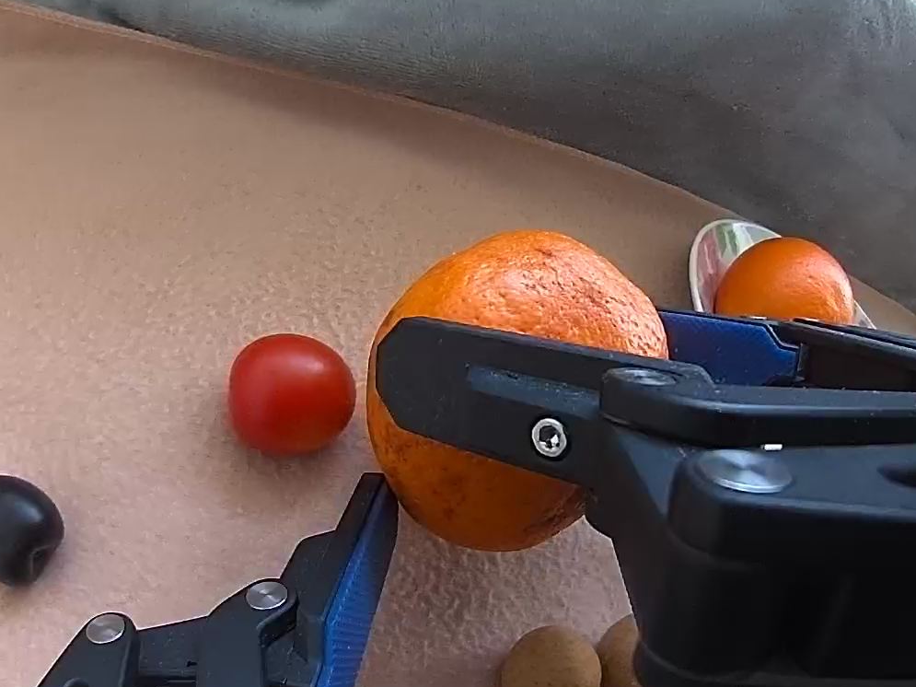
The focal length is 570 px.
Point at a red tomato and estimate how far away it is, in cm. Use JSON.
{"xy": [292, 393], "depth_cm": 12.5}
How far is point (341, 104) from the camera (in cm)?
21.4
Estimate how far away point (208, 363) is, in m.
0.14
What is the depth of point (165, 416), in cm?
12.5
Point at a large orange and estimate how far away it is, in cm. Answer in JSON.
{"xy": [533, 285], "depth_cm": 10.3}
